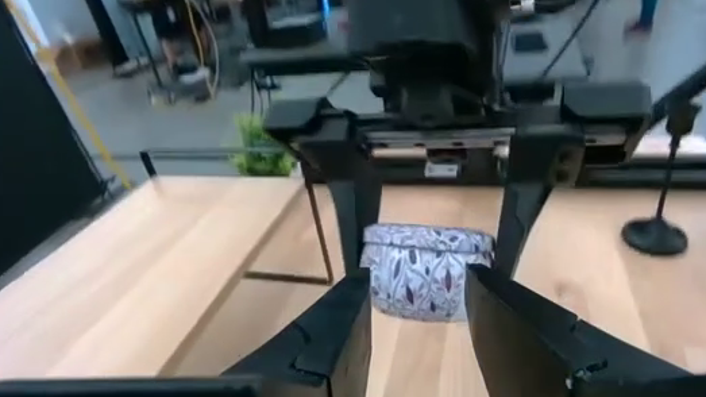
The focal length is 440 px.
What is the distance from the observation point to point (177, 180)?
1.659 feet

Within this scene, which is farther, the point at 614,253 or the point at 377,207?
the point at 614,253

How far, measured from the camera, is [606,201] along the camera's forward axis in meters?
0.588

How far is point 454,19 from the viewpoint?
15.8 centimetres

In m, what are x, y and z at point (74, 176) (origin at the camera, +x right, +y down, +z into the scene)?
(-1.561, -0.125, 2.514)

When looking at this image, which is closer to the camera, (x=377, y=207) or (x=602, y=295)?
(x=377, y=207)

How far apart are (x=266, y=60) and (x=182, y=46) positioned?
12.710 ft

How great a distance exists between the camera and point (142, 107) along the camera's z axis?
3.983m

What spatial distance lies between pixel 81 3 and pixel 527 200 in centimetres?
535.7

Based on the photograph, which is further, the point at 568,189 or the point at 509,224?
the point at 568,189

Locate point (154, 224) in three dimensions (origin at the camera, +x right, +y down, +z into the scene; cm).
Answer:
(-19.1, 2.5, 42.9)

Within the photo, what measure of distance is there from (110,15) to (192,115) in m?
1.752

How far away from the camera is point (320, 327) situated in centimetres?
7.3

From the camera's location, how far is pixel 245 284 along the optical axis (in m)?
0.561

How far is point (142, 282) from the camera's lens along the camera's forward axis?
0.351m

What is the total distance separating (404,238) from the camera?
0.603 ft

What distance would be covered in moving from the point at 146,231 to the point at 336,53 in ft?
2.294

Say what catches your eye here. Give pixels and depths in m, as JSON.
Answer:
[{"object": "tin", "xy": [425, 270], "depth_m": 0.178}]
